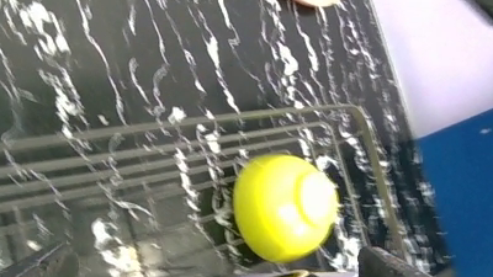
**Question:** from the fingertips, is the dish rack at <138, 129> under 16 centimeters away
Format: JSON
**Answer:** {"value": false}

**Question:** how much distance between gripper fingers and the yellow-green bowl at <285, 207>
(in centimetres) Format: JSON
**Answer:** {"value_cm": 29.6}

